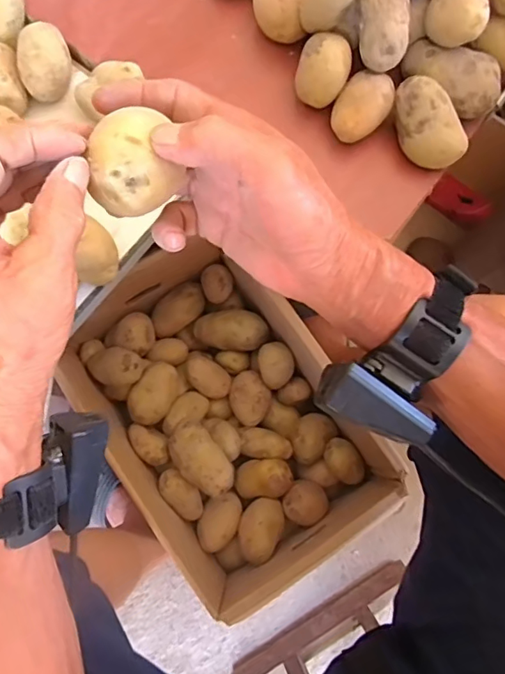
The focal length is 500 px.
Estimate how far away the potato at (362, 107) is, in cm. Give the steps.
Opposite edges: (385, 74), (340, 141)
True size ≈ 7.5 cm
Size in pixels = √((385 − 340)² + (141 − 74)²) = 81 px
Distance = focal length × true size ÷ size in pixels = 500 × 7.5 ÷ 81 = 46.3 cm
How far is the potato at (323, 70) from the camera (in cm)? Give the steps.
Opposite edges: (323, 32), (323, 108)
True size ≈ 7.1 cm
Size in pixels = 108 − 32 = 76 px
Distance = focal length × true size ÷ size in pixels = 500 × 7.1 ÷ 76 = 46.7 cm
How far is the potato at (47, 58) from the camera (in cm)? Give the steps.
Opposite edges: (33, 22), (55, 102)
True size ≈ 7.9 cm
Size in pixels = √((55 − 33)² + (102 − 22)²) = 83 px
Distance = focal length × true size ÷ size in pixels = 500 × 7.9 ÷ 83 = 47.6 cm
